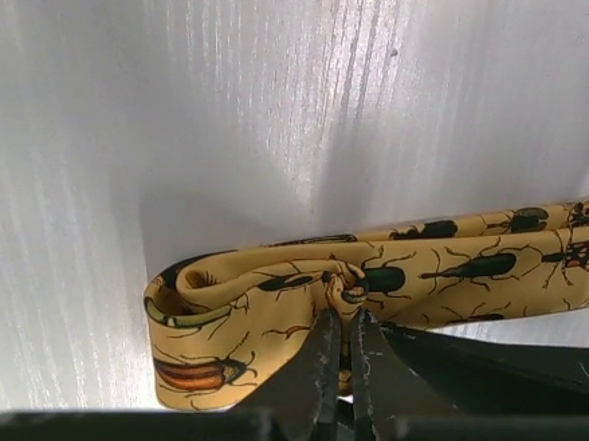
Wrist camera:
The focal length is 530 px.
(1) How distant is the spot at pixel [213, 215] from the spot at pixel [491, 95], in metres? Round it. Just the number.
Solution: 0.09
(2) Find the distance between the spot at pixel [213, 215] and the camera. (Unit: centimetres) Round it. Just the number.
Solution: 15
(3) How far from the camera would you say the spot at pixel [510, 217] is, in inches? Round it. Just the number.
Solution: 6
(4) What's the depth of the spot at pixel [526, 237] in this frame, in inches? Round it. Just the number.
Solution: 6
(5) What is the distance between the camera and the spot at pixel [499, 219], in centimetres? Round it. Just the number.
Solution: 16
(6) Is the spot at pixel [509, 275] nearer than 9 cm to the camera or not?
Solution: nope
